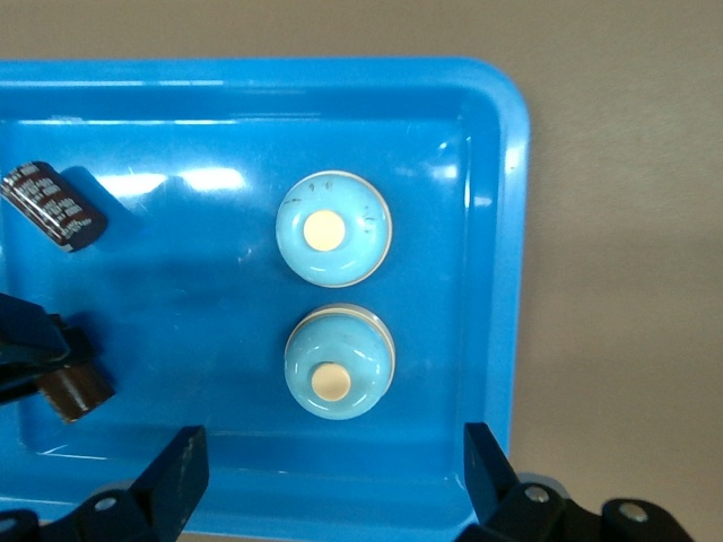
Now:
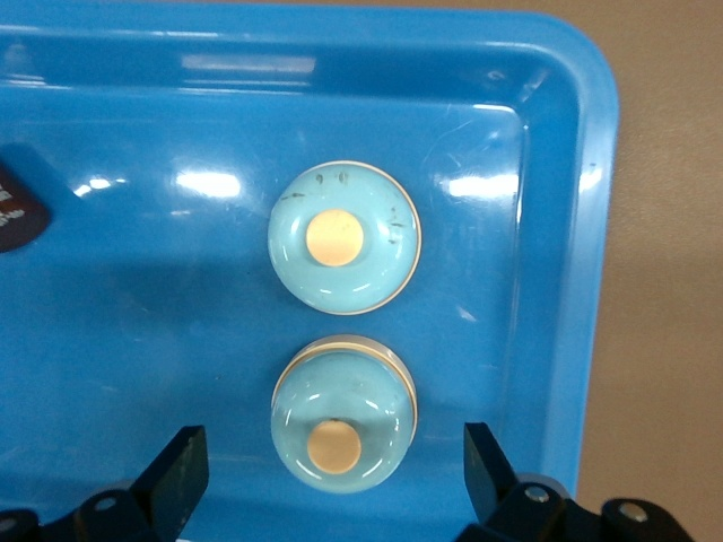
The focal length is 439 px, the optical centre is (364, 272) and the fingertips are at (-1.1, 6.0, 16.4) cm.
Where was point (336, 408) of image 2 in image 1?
[331, 355]
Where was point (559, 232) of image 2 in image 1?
[491, 220]
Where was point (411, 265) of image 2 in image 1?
[384, 247]
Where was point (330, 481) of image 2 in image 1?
[329, 409]
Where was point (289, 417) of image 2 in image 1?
[297, 364]
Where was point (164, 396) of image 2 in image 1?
[201, 357]
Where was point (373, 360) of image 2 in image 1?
[357, 320]
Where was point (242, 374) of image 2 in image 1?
[261, 336]
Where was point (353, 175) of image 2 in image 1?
[336, 183]
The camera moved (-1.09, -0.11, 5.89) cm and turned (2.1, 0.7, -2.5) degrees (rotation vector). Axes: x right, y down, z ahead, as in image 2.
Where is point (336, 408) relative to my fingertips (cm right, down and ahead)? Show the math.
Same point in image 1: (331, 355)
Lens distortion: small
With the camera's turn undone = (331, 355) rotated by (-2.1, -0.7, 2.5) degrees = (321, 370)
Disparity in y = 370 - 408 = -38 px
Pixels from centre = 370 - 272 = 98 px
Depth = (focal length · move down - pixels from centre · move ahead) / disparity = (439 · (-0.11) - 98 · 5.89) / (-38) = (-48.29 - 577.22) / (-38) = -625.51 / (-38) = 16.5 cm
Right of the camera = (x - centre x) · depth / focal length = (336 - 364) · 16.5 / 439 = -1.1 cm
Down from the camera = (y - centre y) · depth / focal length = (408 - 272) · 16.5 / 439 = 5.1 cm
From the fingertips = (right, down, depth) - fingertips = (-1.1, 5.1, 16.5) - (-1.1, 6.0, 16.4) = (0.0, -0.9, 0.1) cm
Would closing now pinch that exact spot? yes
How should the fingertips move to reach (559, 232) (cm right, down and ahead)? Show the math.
Same point in image 1: (491, 220)
Lens distortion: small
With the camera's turn undone = (491, 220) rotated by (-2.1, -0.7, 2.5) degrees = (487, 242)
Disparity in x = 487 - 559 = -72 px
Pixels from centre = 487 - 364 = 123 px
Depth = (focal length · move right - pixels from centre · move ahead) / disparity = (439 · (-1.09) - 123 · 5.89) / (-72) = (-478.51 - 724.47) / (-72) = -1202.98 / (-72) = 16.7 cm
Right of the camera = (x - centre x) · depth / focal length = (559 - 364) · 16.7 / 439 = 7.4 cm
Down from the camera = (y - centre y) · depth / focal length = (232 - 272) · 16.7 / 439 = -1.5 cm
From the fingertips = (right, down, depth) - fingertips = (7.4, -1.5, 16.7) - (-1.1, 6.0, 16.4) = (8.5, -7.5, 0.3) cm
Would closing now pinch that exact spot? no
